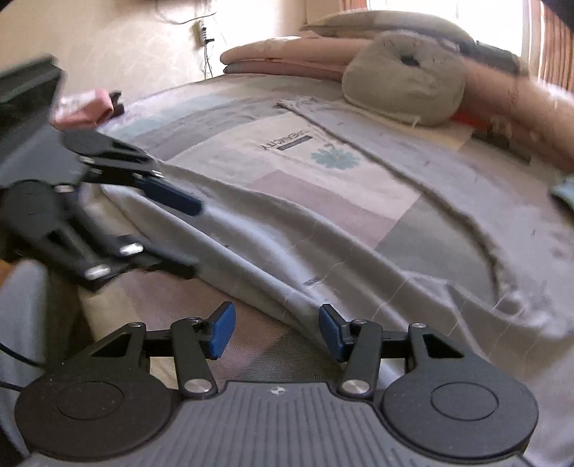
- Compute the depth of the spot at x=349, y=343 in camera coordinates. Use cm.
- approximately 9.0 cm
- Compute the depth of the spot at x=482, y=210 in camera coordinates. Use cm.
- approximately 26.1 cm
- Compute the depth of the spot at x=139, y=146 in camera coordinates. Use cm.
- approximately 46.4 cm
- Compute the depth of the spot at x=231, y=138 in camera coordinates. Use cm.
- approximately 42.6 cm
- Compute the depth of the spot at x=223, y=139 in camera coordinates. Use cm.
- approximately 42.7 cm
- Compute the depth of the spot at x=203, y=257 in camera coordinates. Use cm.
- approximately 22.1 cm
